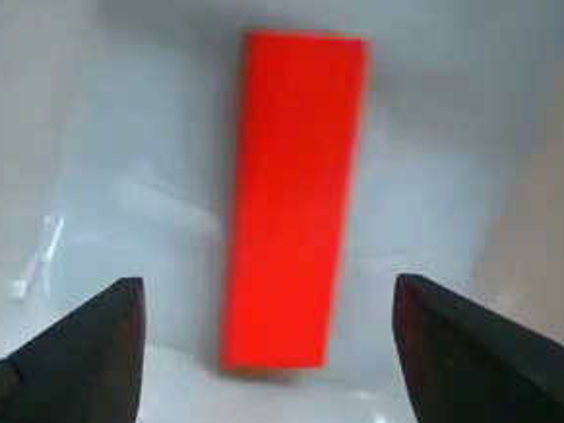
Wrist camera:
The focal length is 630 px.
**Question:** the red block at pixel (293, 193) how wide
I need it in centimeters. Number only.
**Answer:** 3.1

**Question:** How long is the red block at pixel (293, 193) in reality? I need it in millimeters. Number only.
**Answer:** 94

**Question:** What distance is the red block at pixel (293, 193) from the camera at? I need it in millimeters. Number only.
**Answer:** 165

